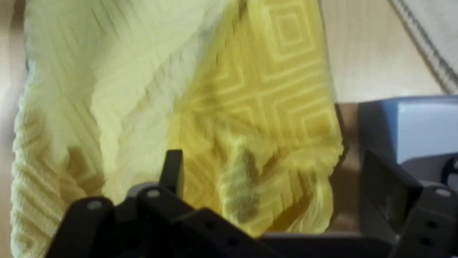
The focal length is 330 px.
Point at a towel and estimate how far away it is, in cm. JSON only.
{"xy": [175, 51], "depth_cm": 26.7}
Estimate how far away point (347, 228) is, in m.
0.288
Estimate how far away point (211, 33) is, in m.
0.258
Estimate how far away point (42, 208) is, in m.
0.225
